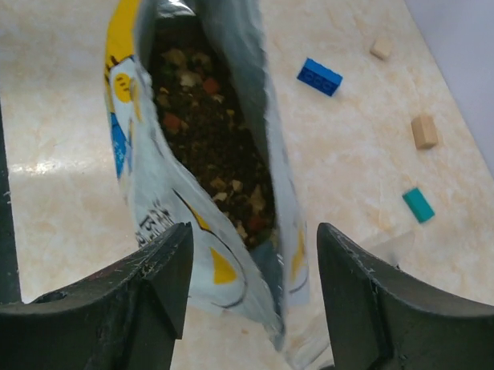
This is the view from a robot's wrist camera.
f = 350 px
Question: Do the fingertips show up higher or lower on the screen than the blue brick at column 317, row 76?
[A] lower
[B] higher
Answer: A

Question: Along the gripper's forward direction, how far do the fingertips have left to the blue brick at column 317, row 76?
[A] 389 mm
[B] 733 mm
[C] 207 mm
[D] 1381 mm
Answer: A

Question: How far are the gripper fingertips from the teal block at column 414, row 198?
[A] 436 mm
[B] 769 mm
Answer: A

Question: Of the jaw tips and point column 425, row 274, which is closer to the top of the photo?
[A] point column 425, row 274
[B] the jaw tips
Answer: B

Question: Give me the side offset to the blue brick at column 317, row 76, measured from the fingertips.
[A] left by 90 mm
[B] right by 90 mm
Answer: B

